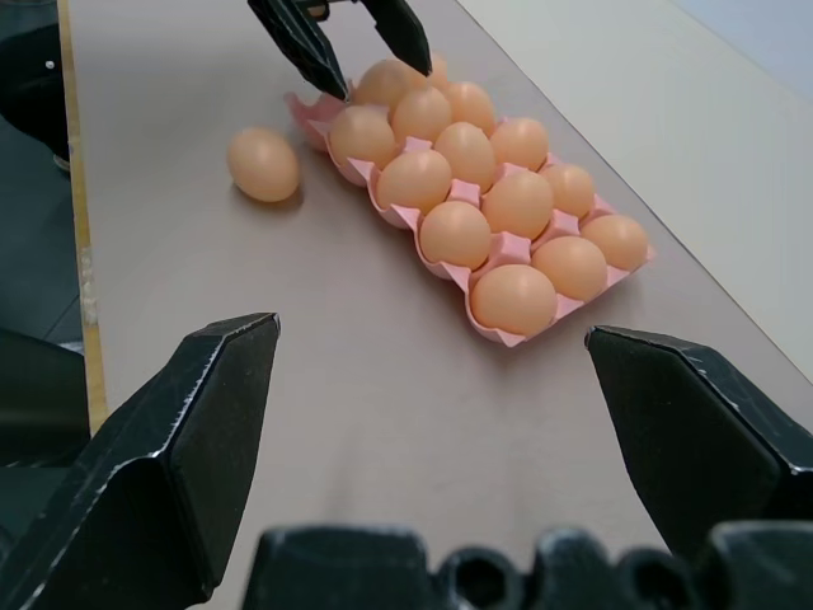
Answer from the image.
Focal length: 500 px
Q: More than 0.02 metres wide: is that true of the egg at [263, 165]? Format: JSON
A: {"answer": true}
